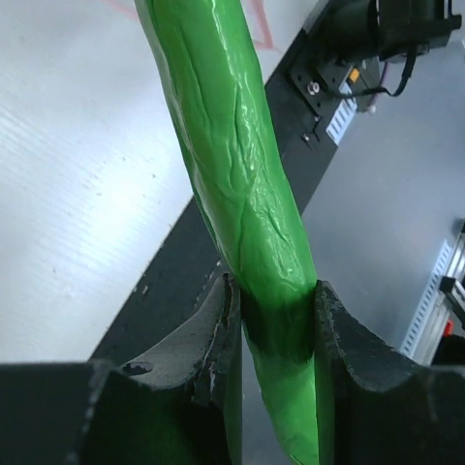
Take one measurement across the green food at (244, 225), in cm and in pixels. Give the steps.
Actual span ≈ 2.6 cm
Edges: (212, 236), (296, 210)
Span in pixels = √((296 − 212)² + (236 − 210)²) = 88 px
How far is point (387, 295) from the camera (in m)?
0.65
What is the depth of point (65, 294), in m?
0.32
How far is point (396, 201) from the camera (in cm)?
62.7
